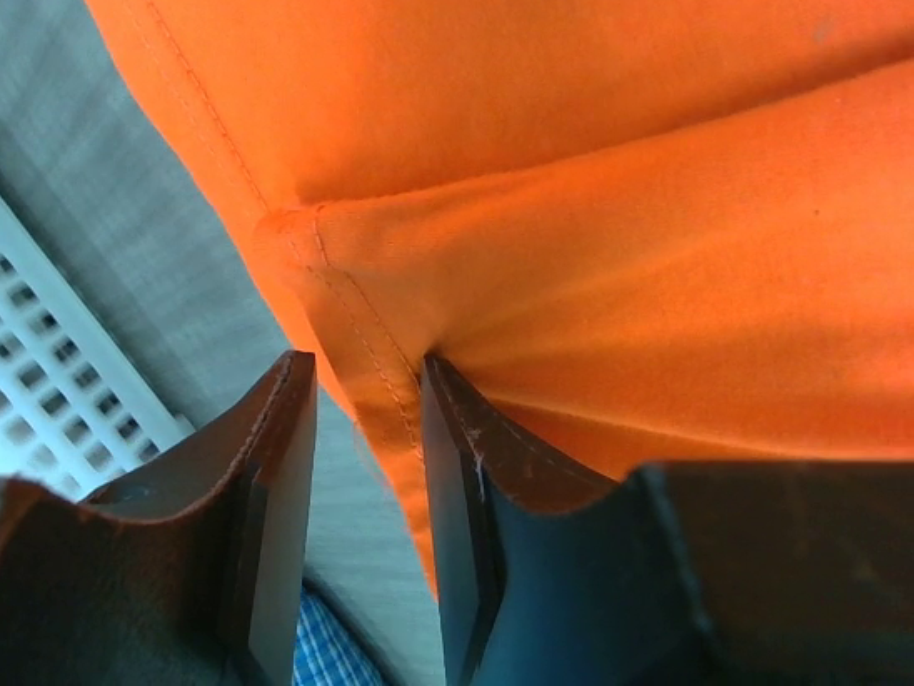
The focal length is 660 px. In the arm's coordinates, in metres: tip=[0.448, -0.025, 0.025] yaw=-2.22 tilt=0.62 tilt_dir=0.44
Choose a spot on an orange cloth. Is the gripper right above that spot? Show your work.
Orange cloth: pixel (571, 139)
Spot straight below the gripper: (372, 363)
Gap right in the picture ≈ 0.034 m
Gap up in the picture ≈ 0.060 m
Picture right, in the arm's axes = (cos(yaw), sin(yaw)) = (cos(-2.22), sin(-2.22)) = (-0.605, -0.797)
Picture up, in the arm's axes = (-sin(yaw), cos(yaw)) = (0.797, -0.605)
Move = gap right × picture right + gap up × picture up = 0.034 × (-0.605, -0.797) + 0.060 × (0.797, -0.605) = (0.027, -0.063) m
New position = tip + move = (0.448, -0.025) + (0.027, -0.063) = (0.475, -0.088) m
Length of the move = √(0.027² + (-0.063)²) = 0.069 m
Lined up (within 0.02 m)? 0.069 ≥ 0.02, so no
